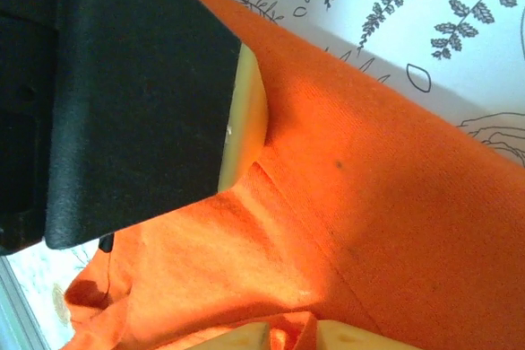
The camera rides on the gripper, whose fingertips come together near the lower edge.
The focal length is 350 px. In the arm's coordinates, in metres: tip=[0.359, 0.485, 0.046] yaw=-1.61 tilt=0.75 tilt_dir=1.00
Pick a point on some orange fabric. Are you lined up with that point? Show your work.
Orange fabric: pixel (374, 221)
Spot straight below the gripper: (338, 310)
Offset right in the image: about 0.013 m
Offset up in the image: about 0.030 m
Image right, in the arm's axes = (cos(yaw), sin(yaw)) = (cos(-1.61), sin(-1.61)) = (-0.039, -0.999)
Image up, in the arm's axes = (-sin(yaw), cos(yaw)) = (0.999, -0.039)
Move = offset right * image right + offset up * image up = 0.013 * (-0.039, -0.999) + 0.030 * (0.999, -0.039) = (0.029, -0.014) m
Goal = tip + move = (0.359, 0.485) + (0.029, -0.014) = (0.388, 0.471) m
Length of the move = sqrt(0.029^2 + (-0.014)^2) = 0.032 m
Lined up (within 0.02 m)? 0.032 >= 0.02, so no
